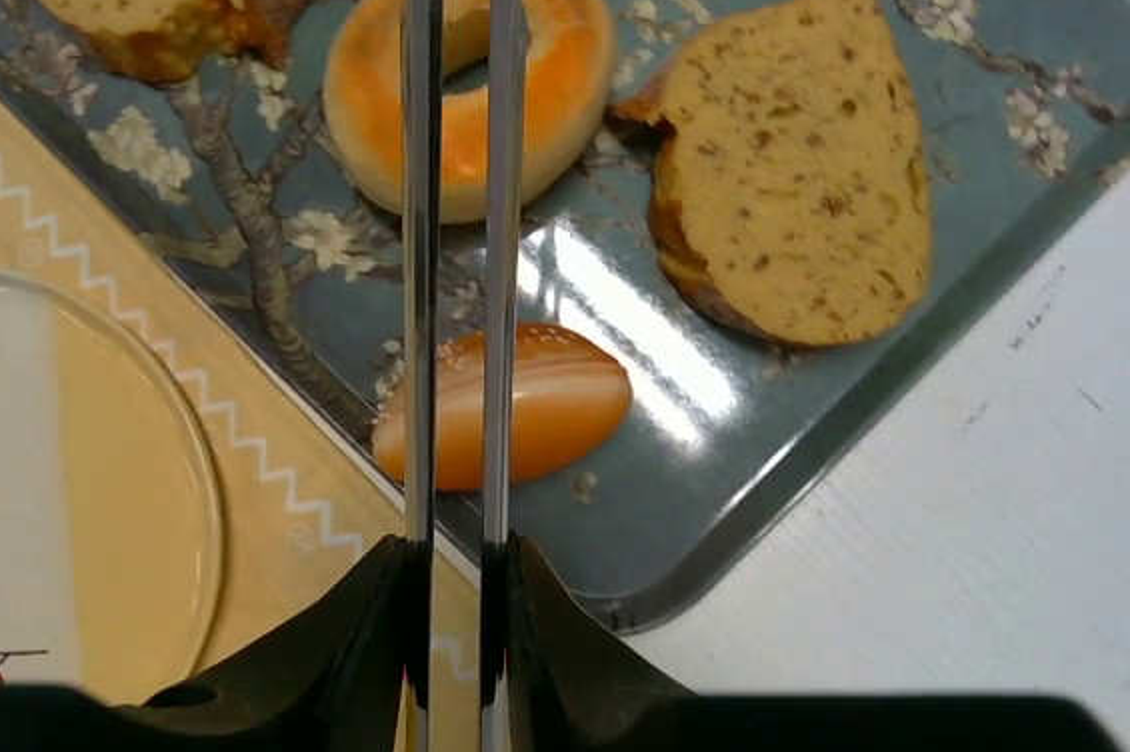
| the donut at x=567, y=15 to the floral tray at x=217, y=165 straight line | 0.139m. |
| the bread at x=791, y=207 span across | 0.086m. |
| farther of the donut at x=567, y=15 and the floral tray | The floral tray. |
